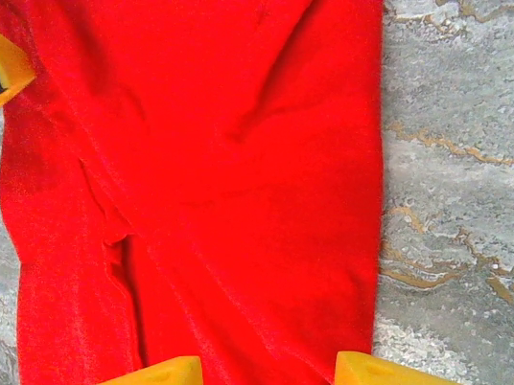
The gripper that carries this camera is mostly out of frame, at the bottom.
Input: what's the side-to-side gap from the fingers to the red cloth near (190, 174)
No need to be exact.
Output: 36 millimeters left.
Input: Teleop check — nudging the hand 300 millimeters forward, would it still be short of the red cloth near (190, 174)?
Output: No.
Input: in gripper frame, up/down to the red cloth near (190, 174)? No need to be exact.
Output: 20 millimeters up.
